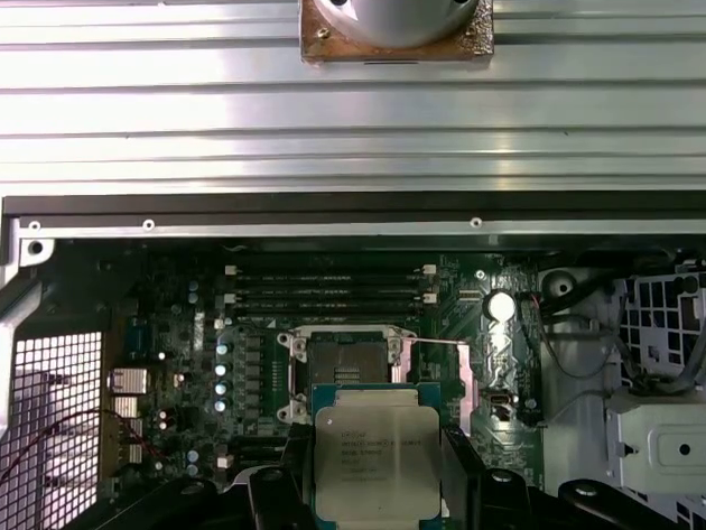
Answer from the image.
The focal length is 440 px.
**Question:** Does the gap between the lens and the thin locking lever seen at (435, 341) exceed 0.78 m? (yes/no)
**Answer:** no

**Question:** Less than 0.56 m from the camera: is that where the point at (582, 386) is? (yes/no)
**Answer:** yes

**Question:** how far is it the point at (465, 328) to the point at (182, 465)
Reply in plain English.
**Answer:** As the crow flies, the point at (465, 328) to the point at (182, 465) is 0.231 m.

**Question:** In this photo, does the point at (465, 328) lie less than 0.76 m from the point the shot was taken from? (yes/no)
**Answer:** yes

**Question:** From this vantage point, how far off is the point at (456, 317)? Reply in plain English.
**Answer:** From where the picture was taken, the point at (456, 317) is about 0.330 m away.

